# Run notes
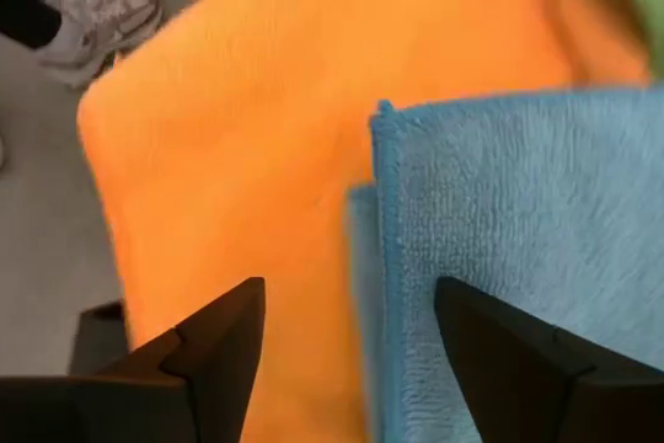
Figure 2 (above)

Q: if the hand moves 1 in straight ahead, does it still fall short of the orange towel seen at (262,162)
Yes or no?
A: yes
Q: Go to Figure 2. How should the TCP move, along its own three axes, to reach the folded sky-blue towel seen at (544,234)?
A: 2.0 in to the right, then 0.6 in up, then 0.2 in forward
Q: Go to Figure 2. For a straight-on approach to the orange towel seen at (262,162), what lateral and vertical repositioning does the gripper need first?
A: 1.2 in to the left, then 1.1 in up
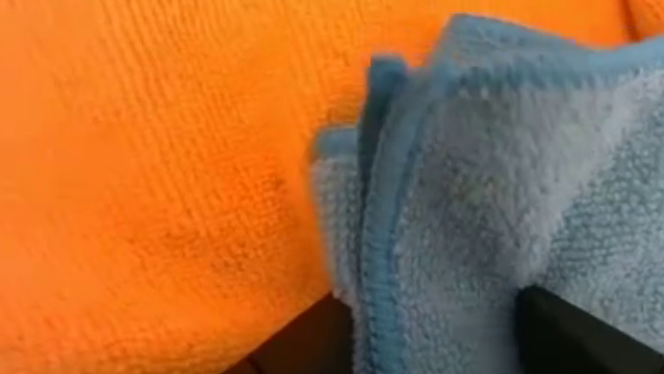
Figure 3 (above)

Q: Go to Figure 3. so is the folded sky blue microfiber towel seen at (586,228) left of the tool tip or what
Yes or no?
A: no
